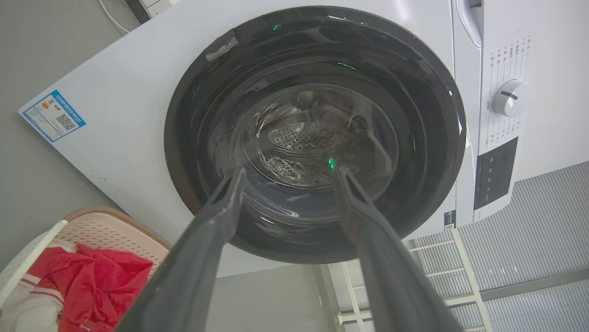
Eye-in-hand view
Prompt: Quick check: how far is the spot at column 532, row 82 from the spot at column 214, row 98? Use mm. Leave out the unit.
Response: 514

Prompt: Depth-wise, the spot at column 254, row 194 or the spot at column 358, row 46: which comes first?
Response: spot at column 358, row 46

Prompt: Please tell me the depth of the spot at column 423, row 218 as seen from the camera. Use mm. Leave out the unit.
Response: 426

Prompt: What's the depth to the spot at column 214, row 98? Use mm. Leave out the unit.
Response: 329

